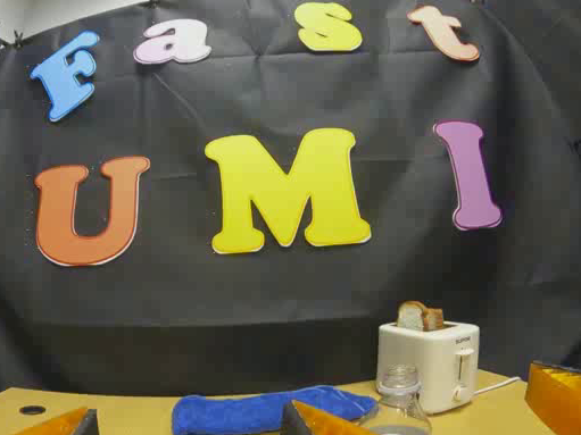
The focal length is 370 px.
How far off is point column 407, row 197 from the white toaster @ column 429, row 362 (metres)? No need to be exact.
0.43 m
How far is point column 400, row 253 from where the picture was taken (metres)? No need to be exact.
0.77 m
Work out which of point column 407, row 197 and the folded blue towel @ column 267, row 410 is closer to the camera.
the folded blue towel @ column 267, row 410
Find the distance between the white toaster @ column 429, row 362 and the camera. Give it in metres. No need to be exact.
0.51 m
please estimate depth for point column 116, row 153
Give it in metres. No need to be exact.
0.84 m
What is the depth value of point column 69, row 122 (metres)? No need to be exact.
0.86 m
